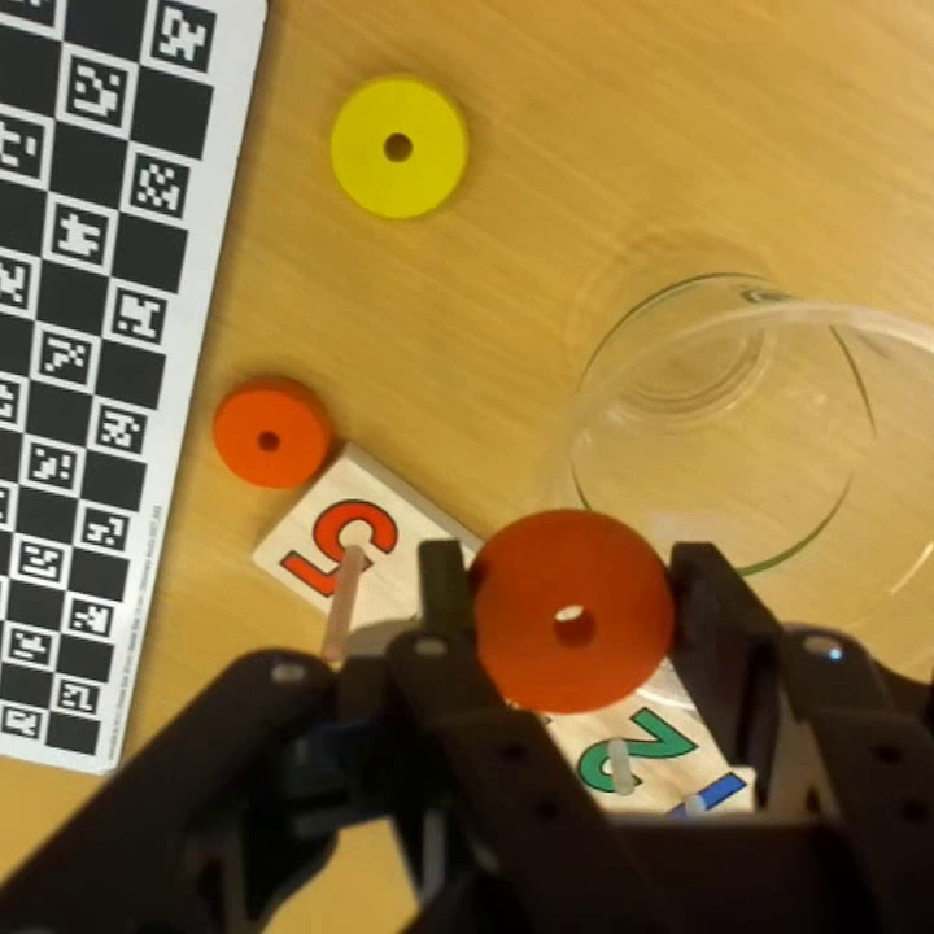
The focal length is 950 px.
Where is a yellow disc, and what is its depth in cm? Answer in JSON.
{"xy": [397, 134], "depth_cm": 25.1}
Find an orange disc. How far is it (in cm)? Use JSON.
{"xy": [576, 611], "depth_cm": 16.3}
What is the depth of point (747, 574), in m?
0.321
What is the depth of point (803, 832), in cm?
9.5
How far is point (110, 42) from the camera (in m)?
0.246
